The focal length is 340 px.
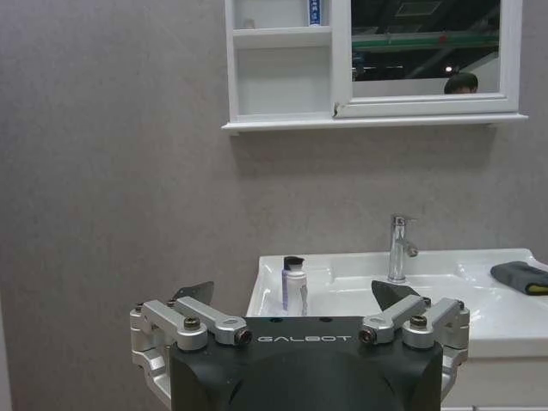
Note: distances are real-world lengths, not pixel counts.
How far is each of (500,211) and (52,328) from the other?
1.441 meters

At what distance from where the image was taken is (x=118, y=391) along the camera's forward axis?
1092mm

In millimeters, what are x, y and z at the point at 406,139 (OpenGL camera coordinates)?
(390, 194, -995)

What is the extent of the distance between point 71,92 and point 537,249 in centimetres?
148.5

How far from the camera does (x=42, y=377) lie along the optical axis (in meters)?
1.090

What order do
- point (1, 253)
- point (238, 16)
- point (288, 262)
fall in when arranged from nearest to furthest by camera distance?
1. point (288, 262)
2. point (238, 16)
3. point (1, 253)

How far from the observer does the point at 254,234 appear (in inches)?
40.61

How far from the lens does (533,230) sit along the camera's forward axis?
101.1 centimetres

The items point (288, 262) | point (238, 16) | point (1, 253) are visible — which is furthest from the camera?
point (1, 253)

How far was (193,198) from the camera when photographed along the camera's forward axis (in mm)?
1027

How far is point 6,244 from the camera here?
3.459 feet

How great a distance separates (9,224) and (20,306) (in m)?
0.263

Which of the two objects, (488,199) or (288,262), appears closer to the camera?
(288,262)

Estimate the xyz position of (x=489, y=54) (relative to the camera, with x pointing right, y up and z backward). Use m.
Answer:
(0.571, 0.399, -0.888)

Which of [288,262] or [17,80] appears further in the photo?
[17,80]

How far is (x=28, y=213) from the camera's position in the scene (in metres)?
1.044

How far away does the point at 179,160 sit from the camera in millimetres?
1019

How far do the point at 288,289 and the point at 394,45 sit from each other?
0.698m

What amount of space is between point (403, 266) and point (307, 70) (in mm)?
629

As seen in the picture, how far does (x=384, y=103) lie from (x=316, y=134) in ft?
0.691

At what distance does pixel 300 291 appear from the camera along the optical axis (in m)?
0.650

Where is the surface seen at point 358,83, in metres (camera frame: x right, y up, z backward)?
(0.225, 0.325, -0.903)
